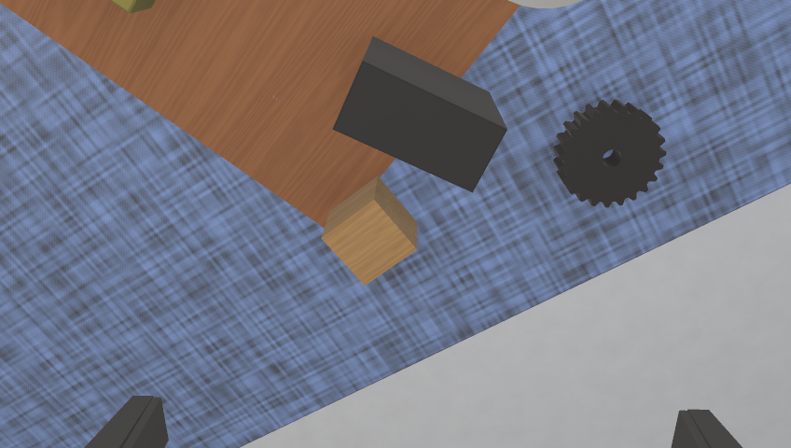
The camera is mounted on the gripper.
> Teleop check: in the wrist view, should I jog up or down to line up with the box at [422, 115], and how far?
2.2 cm up
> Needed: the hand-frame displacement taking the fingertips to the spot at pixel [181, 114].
12.7 cm left, then 0.4 cm up, then 23.1 cm forward
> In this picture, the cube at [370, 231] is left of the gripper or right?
left
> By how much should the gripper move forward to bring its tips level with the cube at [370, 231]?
about 19.8 cm
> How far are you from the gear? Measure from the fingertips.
about 23.8 cm
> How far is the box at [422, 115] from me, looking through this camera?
about 26.3 cm
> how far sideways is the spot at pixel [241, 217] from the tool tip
10.1 cm left
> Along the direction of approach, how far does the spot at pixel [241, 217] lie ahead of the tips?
about 23.3 cm
